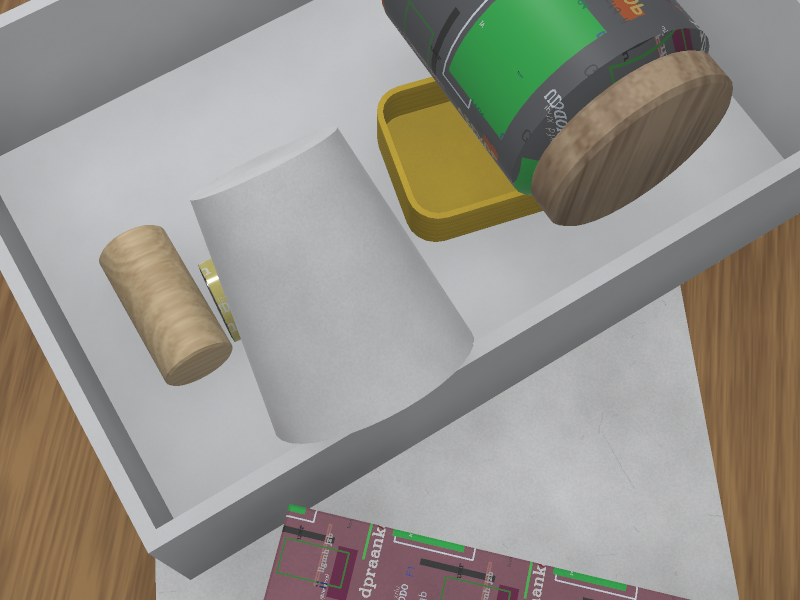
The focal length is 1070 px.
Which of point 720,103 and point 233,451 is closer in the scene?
point 720,103

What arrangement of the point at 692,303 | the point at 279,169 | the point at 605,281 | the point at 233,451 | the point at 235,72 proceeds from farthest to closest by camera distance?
the point at 235,72 → the point at 692,303 → the point at 233,451 → the point at 605,281 → the point at 279,169

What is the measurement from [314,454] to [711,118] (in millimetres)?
186

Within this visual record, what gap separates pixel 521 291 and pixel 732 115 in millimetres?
124

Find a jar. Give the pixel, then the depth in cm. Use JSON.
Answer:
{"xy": [573, 91], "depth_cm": 35.0}

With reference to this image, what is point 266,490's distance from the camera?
1.115 feet

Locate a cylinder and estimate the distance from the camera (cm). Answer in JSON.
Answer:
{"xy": [165, 305], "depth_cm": 39.8}

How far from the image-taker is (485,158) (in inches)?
17.71

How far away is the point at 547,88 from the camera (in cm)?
35.4

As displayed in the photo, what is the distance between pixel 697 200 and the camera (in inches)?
17.62

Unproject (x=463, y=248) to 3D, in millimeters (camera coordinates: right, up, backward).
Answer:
(26, 21, -439)

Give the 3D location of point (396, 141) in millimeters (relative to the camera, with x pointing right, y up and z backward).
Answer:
(-1, 67, -452)

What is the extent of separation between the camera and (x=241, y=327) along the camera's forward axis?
33.6 centimetres

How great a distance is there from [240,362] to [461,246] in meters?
0.101

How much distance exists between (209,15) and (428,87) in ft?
0.317

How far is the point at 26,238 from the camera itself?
0.438 metres

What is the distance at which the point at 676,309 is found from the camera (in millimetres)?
434

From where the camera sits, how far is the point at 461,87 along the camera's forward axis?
15.09 inches

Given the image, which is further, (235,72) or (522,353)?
(235,72)
